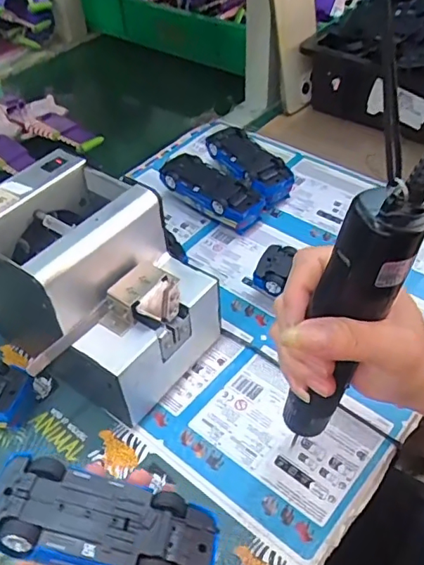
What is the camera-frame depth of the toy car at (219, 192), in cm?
61.0
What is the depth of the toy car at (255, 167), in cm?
64.0
